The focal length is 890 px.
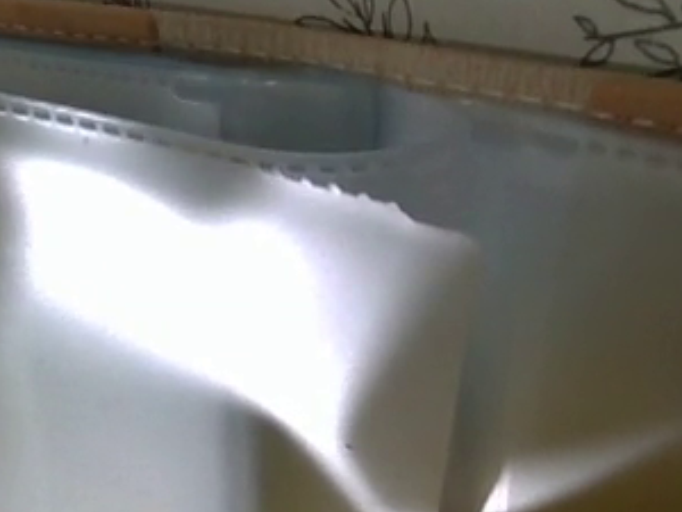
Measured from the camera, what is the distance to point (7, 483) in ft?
0.41

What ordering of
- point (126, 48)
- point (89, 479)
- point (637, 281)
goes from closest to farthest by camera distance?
point (637, 281) < point (126, 48) < point (89, 479)

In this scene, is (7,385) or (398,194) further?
(7,385)

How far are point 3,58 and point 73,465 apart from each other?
0.174 feet

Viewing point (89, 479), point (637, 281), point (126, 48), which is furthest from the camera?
point (89, 479)

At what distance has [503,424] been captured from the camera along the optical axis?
0.08 m

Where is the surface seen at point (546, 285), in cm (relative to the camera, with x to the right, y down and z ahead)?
(1.6, 0.2, 7.2)

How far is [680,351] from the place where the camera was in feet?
0.22

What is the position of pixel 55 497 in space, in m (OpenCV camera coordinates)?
(-0.040, 0.034, 0.121)

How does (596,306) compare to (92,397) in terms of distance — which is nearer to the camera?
(596,306)

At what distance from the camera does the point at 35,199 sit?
0.10 meters

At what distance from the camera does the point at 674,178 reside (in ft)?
0.21

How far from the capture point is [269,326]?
0.09 m

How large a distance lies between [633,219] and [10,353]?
0.08 metres

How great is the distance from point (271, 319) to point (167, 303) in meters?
0.01

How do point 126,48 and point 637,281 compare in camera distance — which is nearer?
point 637,281

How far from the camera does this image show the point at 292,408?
3.53 inches

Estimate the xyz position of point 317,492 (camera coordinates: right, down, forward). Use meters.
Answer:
(-0.003, 0.025, 0.092)

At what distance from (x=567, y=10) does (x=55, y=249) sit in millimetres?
64

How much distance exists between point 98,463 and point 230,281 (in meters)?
0.04

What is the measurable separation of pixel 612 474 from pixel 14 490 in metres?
0.09

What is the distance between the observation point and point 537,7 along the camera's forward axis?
69 mm

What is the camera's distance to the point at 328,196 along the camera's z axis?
0.259 ft
